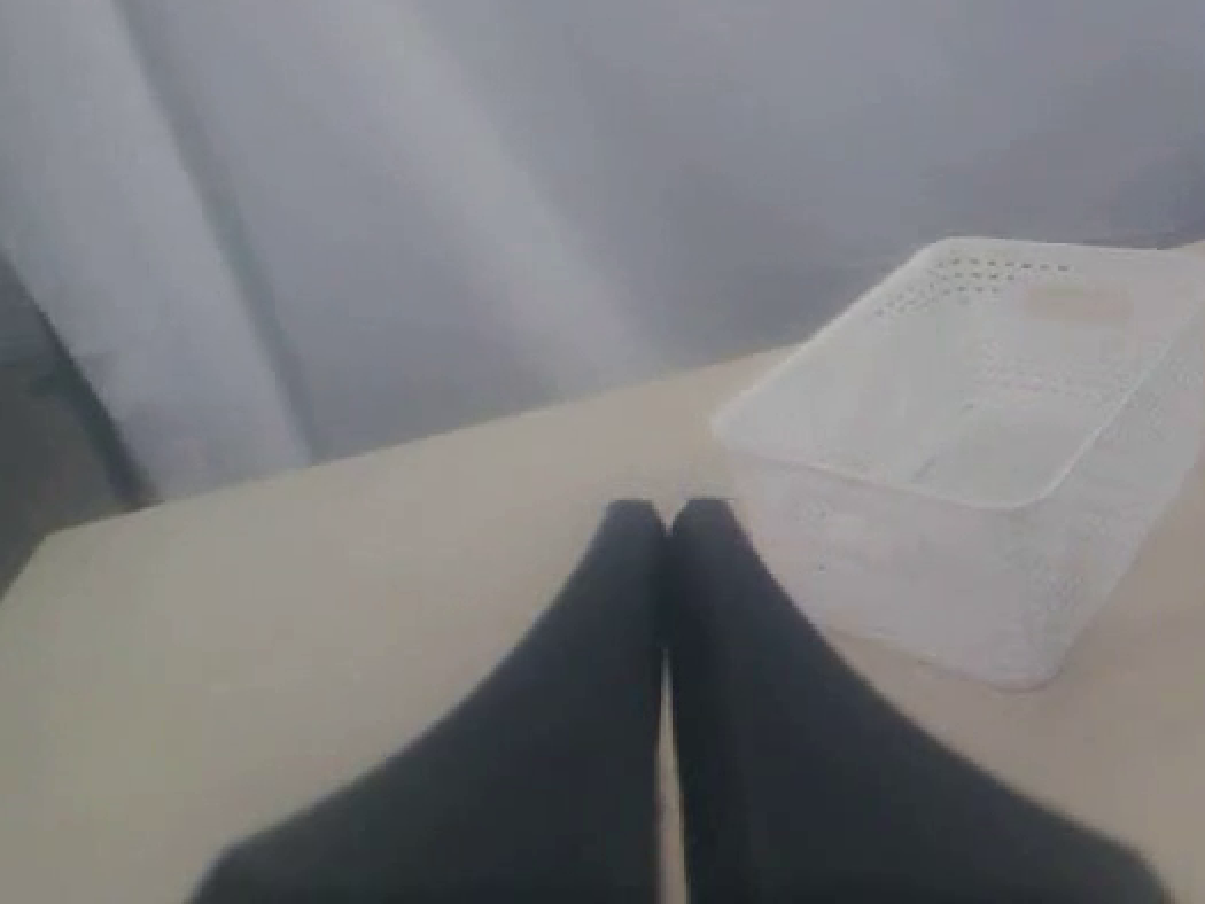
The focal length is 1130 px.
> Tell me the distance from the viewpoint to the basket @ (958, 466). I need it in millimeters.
The basket @ (958, 466) appears at a camera distance of 562 mm.
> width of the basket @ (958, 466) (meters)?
The basket @ (958, 466) is approximately 0.207 m in width.
